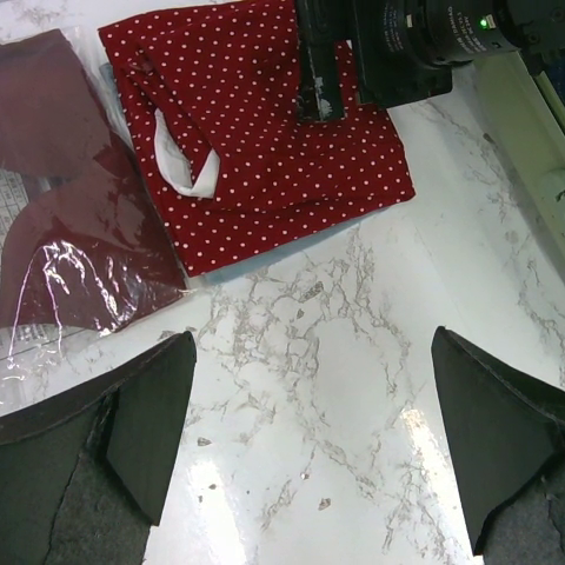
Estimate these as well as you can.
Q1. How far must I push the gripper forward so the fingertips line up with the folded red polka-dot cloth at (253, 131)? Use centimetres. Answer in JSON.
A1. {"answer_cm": 24.9}

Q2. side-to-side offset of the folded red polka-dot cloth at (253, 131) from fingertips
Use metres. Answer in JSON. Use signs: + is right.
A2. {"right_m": -0.049}

